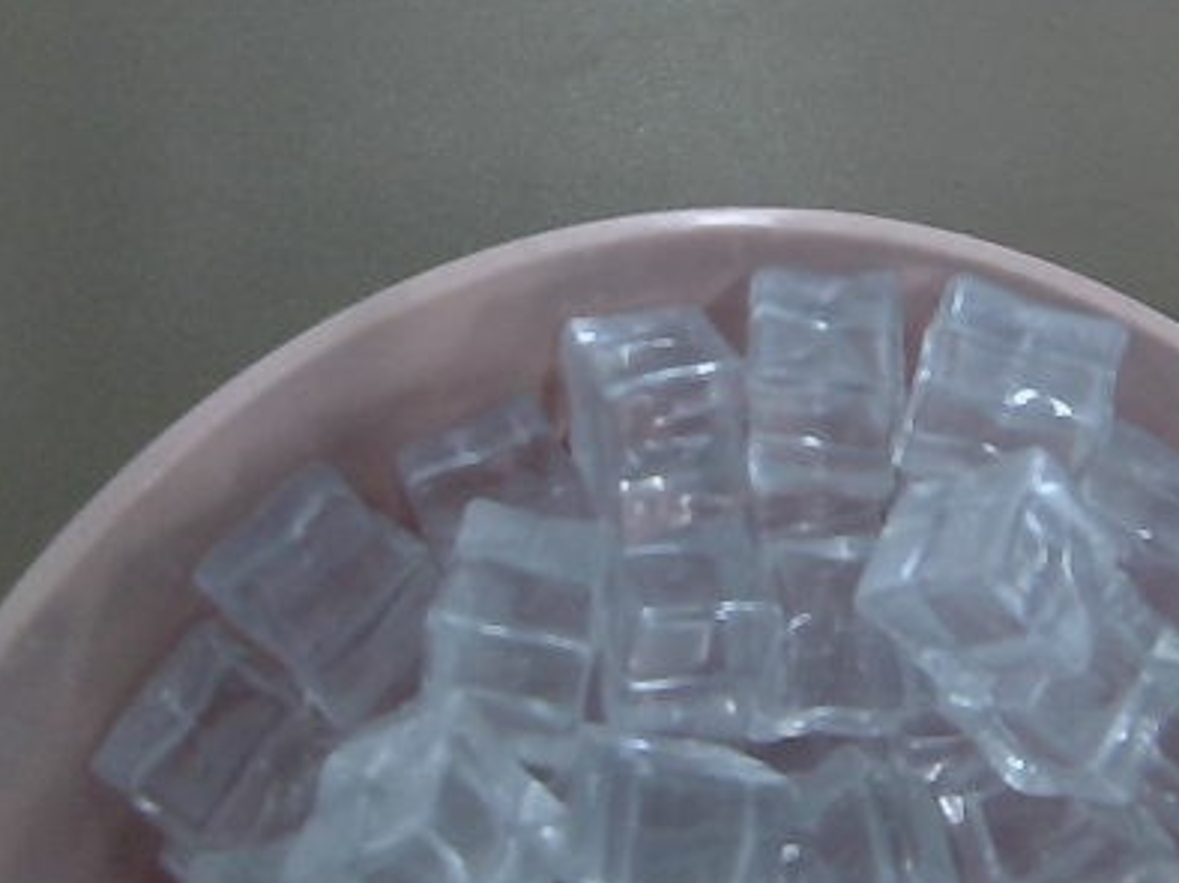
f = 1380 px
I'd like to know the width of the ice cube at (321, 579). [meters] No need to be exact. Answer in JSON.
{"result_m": 0.03}

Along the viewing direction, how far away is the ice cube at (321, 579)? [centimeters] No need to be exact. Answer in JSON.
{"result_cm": 18}

